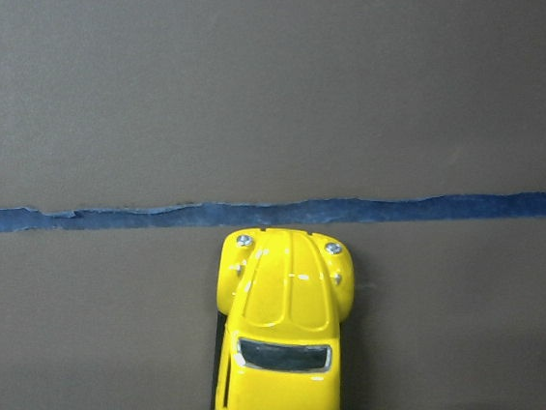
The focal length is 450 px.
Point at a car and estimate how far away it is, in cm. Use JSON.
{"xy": [286, 279], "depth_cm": 14.2}
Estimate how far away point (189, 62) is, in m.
0.175
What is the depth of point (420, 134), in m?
0.175
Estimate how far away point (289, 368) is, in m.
0.129
